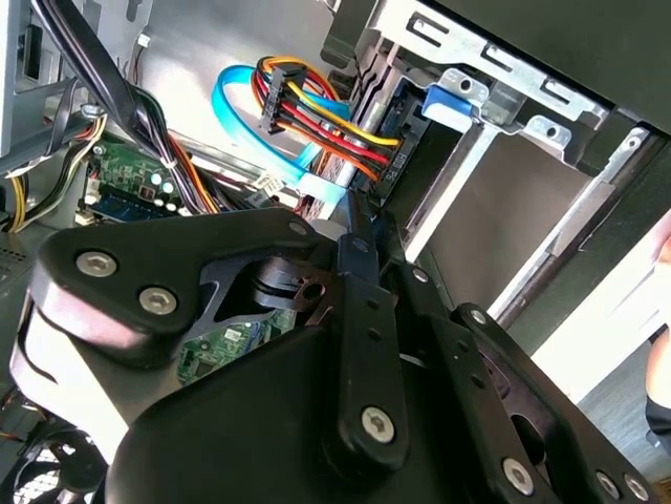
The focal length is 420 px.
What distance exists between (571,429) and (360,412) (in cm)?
5.3

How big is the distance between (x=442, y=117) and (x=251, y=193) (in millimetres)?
163

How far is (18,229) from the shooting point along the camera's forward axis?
0.311 metres

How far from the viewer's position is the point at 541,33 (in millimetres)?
116

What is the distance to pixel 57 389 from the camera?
7.4cm

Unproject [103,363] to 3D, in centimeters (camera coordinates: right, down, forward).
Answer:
(-3.8, 1.9, 6.8)

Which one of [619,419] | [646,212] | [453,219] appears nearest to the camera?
[646,212]

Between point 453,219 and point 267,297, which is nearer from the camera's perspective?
point 267,297

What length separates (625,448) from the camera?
1854 millimetres

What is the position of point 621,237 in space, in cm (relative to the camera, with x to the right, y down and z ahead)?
(10.3, -0.4, 14.7)

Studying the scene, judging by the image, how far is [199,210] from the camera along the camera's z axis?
0.268 metres

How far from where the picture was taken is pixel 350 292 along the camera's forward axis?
0.095 m

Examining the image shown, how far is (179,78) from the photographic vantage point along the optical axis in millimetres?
283

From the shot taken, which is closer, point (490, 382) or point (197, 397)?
point (197, 397)

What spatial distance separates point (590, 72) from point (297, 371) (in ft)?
0.392

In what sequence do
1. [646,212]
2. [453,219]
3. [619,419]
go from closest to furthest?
[646,212] < [453,219] < [619,419]

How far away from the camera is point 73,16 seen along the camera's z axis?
15.5 centimetres

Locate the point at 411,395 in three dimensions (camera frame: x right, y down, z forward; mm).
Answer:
(16, 29, 84)

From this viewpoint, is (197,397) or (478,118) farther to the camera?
(478,118)

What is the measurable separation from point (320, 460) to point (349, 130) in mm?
109

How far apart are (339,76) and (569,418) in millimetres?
223

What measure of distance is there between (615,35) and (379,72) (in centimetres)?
10.1

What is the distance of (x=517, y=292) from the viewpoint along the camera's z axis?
16.7 centimetres
